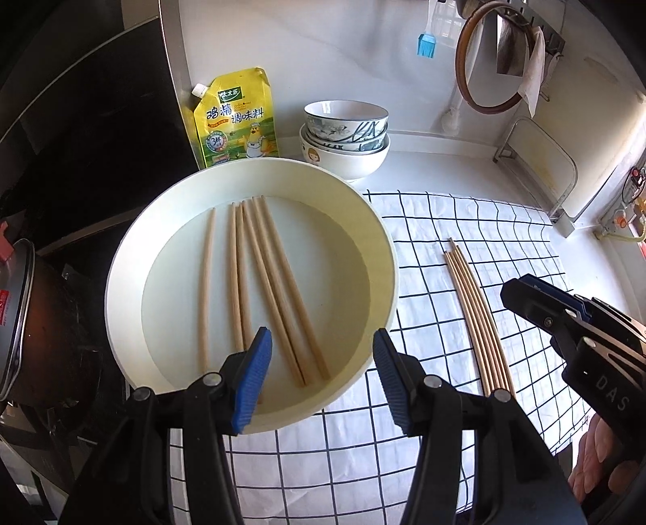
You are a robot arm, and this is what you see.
Is the gap between the camera and the spot at pixel 510,350 smaller than 590 mm? Reply YES or NO. YES
Could you estimate how far the spot at pixel 302,277 is from the camera? Tell me briefly. It's roughly 260 mm from the lens.
depth from camera for the spot at pixel 233,78
Tell me briefly. I'd estimate 272 mm.
Is the spot at pixel 116,191 set back farther from the camera than the spot at pixel 163,362? Reply YES or NO. YES
Judging from the image, how far is the spot at pixel 510,350 from the spot at pixel 233,78? Tell me briefly. The distance is about 555 mm.
Check whether the distance from the camera to the spot at pixel 271,124 is below 700 mm. Reply YES or NO. YES
Check whether the distance from the camera to the spot at pixel 327,190 exceeds 200 mm. Reply YES or NO. YES
